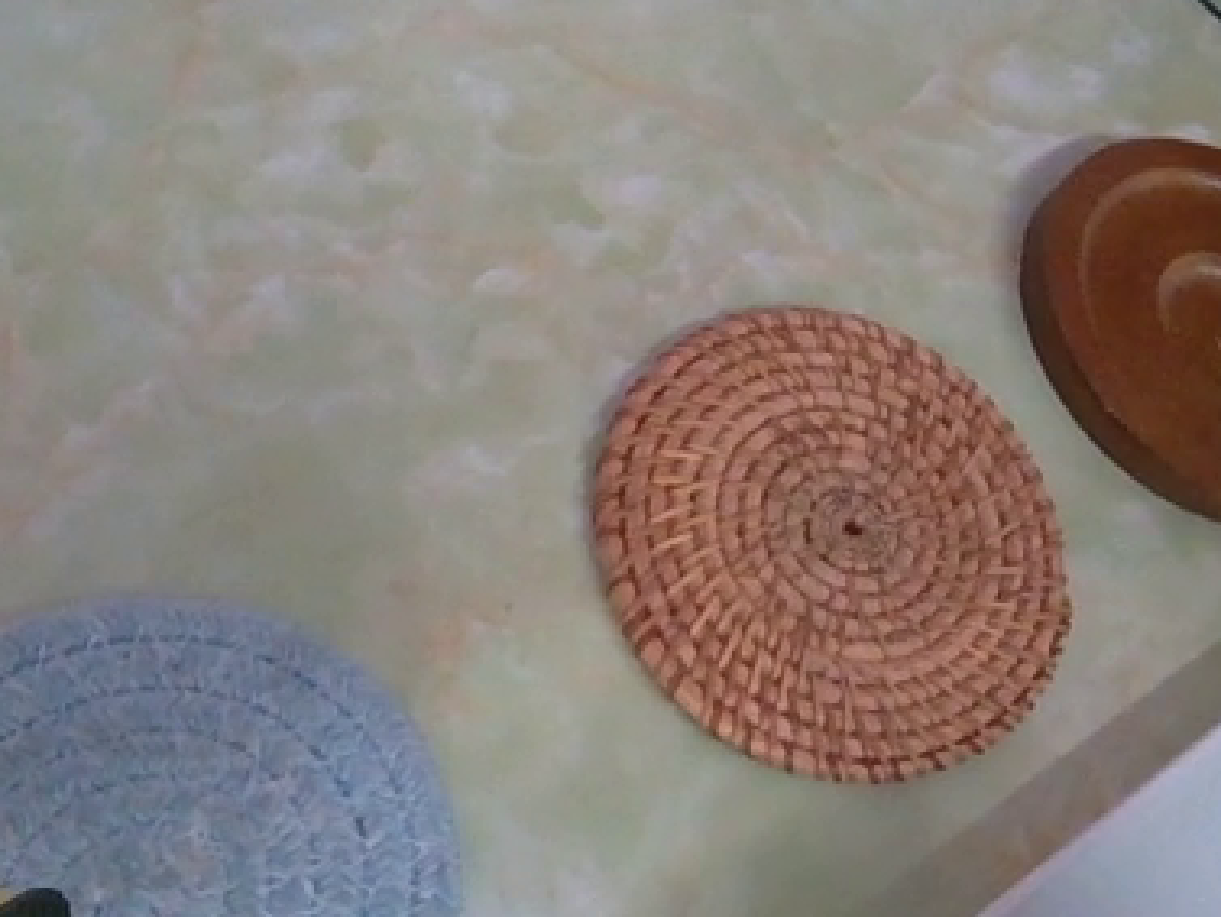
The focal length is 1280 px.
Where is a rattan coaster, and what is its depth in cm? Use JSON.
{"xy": [827, 545], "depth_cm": 26.8}
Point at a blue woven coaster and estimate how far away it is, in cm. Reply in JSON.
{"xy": [231, 805], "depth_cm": 21.3}
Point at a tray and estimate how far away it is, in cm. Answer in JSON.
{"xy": [1180, 912], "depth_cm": 25.8}
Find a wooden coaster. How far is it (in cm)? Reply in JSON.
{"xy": [1209, 322], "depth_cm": 32.5}
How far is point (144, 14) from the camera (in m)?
0.278
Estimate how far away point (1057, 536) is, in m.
0.285
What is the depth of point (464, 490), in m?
0.254
